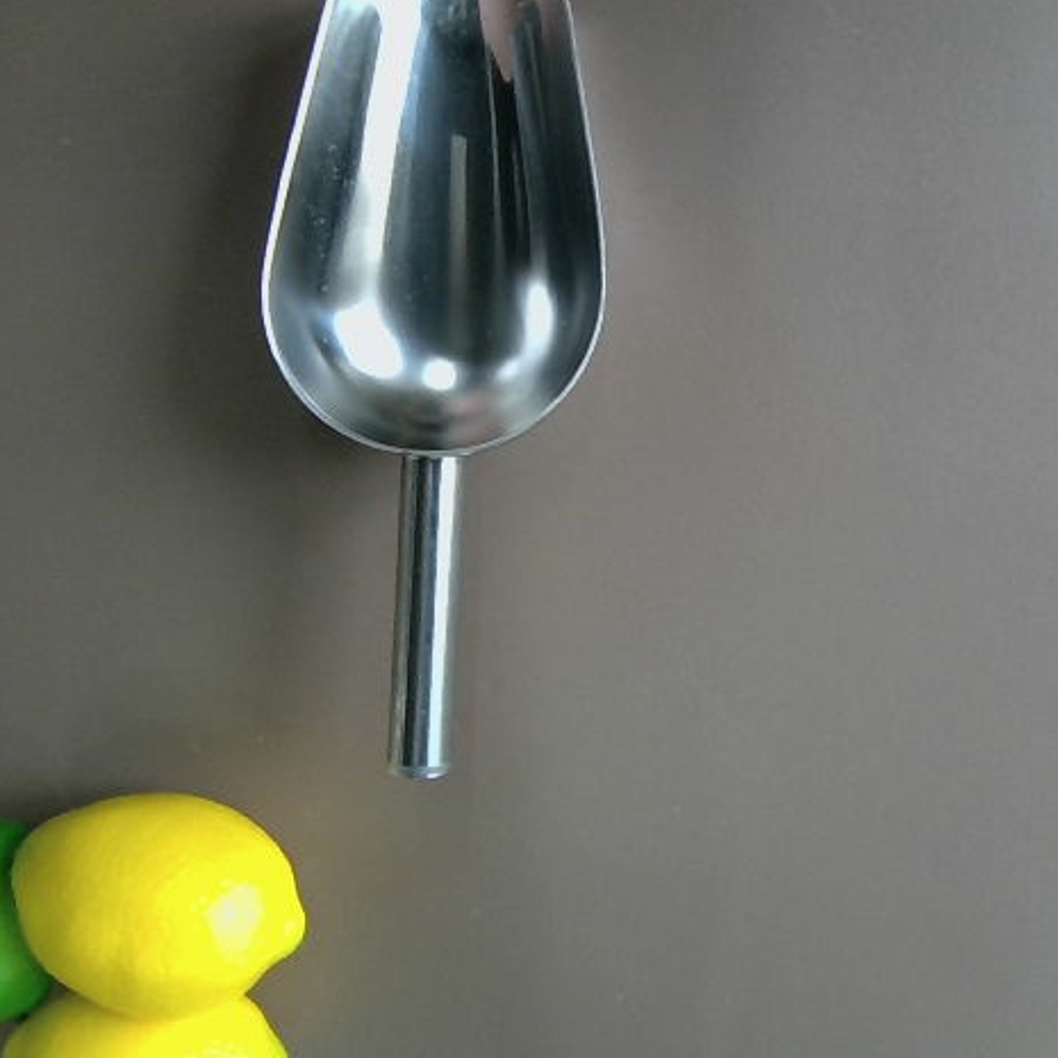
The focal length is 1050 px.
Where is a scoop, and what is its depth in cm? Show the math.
Location: (431, 274)
Edges: (283, 374), (579, 374)
Size in pixels = 579 - 283 = 296 px
Physical size ≈ 8.3 cm
Distance from the camera = focal length × physical size / size in pixels = 1050 × 8.3 / 296 = 29.4 cm
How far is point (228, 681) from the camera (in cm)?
36.2
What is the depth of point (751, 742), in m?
0.37
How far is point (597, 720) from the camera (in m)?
0.36
